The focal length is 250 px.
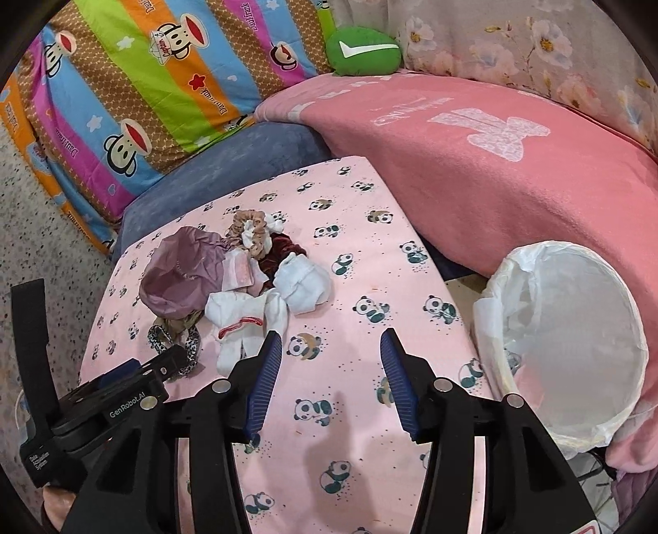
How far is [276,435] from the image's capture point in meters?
0.194

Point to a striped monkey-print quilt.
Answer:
[136,95]

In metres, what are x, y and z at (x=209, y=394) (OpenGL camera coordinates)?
(-0.041, -0.040, -0.072)

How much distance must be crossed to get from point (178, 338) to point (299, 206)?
0.268 m

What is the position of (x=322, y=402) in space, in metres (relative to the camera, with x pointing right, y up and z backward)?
(-0.007, -0.111, -0.206)

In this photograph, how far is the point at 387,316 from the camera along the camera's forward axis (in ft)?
0.795

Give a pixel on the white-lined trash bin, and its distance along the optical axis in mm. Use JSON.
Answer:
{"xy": [490, 329], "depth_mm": 186}

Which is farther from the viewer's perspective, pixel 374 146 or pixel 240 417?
pixel 374 146

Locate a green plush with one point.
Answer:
[364,51]

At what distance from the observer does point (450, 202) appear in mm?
405

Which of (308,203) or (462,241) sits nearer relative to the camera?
(308,203)

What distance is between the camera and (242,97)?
0.799m

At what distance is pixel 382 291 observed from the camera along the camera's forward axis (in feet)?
0.857

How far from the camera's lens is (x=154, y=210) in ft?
1.919

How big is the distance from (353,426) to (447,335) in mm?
117

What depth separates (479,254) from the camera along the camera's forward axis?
401 mm

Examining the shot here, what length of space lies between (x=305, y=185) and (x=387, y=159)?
19.0 centimetres

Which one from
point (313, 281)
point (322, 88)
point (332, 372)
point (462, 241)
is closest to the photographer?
point (332, 372)

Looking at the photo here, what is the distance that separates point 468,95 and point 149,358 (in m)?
0.941

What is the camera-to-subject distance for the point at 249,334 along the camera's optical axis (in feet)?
0.825

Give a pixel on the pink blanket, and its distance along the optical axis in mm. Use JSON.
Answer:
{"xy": [494, 173], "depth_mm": 301}

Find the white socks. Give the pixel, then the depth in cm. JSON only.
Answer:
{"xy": [243, 325], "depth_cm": 24.2}
